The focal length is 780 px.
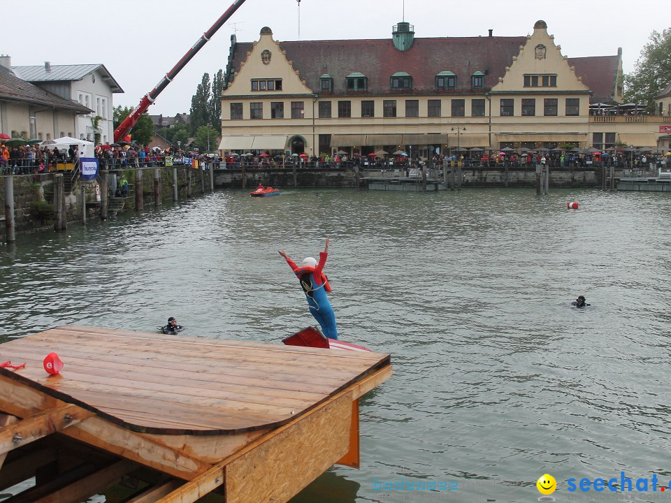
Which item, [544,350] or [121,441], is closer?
[121,441]

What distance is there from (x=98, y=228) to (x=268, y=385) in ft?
96.2

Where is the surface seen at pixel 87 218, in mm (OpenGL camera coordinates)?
(-12446, 1668, -38970)

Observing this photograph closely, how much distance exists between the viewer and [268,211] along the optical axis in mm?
45812

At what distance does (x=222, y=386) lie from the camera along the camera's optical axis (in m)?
8.23

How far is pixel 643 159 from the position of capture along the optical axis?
6780cm

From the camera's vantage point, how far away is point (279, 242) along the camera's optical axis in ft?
103

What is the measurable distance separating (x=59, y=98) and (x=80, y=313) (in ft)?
132

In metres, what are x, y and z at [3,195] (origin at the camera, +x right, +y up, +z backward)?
(-12.89, 2.16, -30.10)

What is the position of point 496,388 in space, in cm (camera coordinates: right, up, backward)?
(271, -231, -1318)

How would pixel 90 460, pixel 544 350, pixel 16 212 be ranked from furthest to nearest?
pixel 16 212 > pixel 544 350 > pixel 90 460

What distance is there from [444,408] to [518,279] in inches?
453

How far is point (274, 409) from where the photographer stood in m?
7.56

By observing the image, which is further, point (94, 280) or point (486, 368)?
point (94, 280)

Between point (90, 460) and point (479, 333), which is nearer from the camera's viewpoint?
point (90, 460)

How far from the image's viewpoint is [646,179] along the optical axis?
205 ft

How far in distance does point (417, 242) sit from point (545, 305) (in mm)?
11741

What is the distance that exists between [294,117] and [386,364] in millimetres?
69385

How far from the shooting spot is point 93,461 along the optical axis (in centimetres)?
702

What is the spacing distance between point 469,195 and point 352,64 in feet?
86.1

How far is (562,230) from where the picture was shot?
35471mm

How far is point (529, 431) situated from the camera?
1139cm

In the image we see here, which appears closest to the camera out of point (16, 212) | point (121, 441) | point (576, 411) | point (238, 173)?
point (121, 441)
